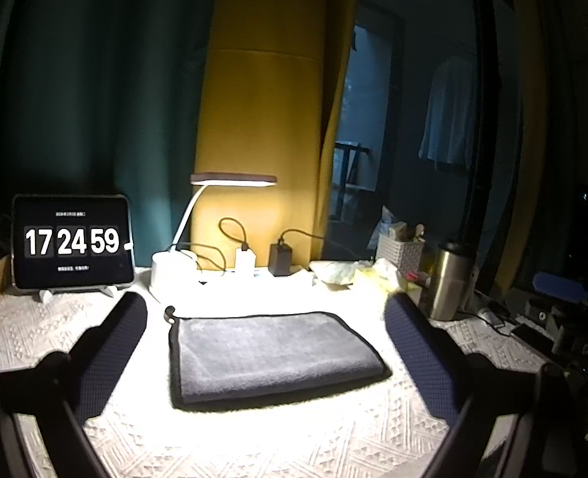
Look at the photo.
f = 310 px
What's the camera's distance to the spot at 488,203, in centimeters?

The spot at 488,203 sits about 119.2 centimeters away.

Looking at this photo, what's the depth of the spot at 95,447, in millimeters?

It's about 211 millimeters away.

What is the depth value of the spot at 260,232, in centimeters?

Somewhere near 68.9 centimeters.

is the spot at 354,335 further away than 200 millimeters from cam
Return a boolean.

true

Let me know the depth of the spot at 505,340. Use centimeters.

The depth is 51.0 centimeters.

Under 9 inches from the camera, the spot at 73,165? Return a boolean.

false

